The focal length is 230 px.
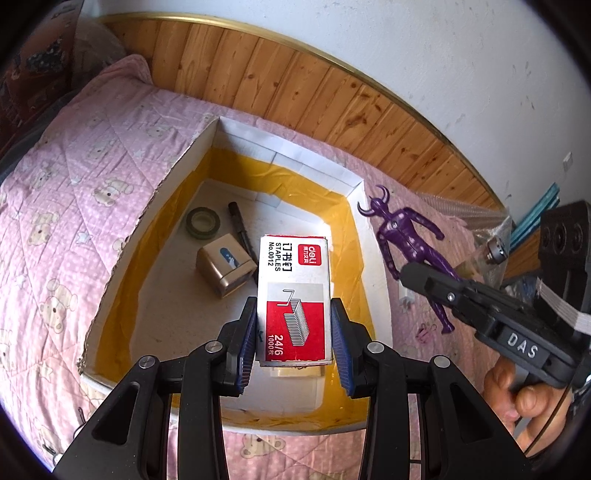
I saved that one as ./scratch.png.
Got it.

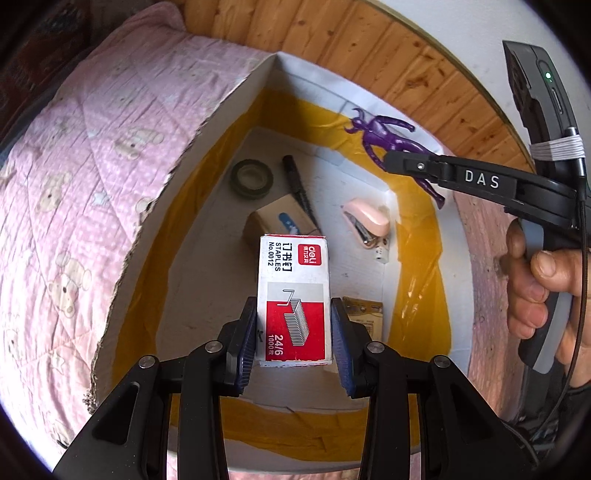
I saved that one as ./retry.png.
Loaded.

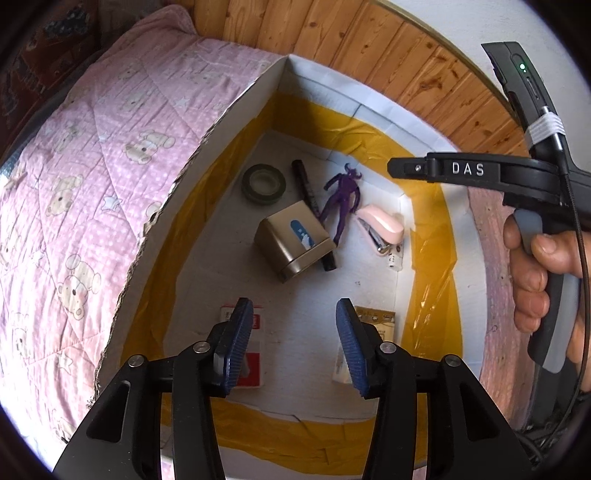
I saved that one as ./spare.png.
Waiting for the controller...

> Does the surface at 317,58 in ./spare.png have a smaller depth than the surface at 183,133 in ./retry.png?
no
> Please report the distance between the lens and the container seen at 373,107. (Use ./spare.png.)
19.5 cm
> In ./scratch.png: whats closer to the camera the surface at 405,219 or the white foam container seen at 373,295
the surface at 405,219
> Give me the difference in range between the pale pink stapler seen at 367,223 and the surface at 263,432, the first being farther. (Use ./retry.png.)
14.2 cm
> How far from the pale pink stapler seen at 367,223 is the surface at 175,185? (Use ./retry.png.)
20.3 cm
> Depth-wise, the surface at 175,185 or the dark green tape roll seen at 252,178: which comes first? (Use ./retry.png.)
the surface at 175,185
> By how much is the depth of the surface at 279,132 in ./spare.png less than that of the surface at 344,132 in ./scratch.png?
29.8 cm
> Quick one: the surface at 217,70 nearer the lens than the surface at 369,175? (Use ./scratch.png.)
yes
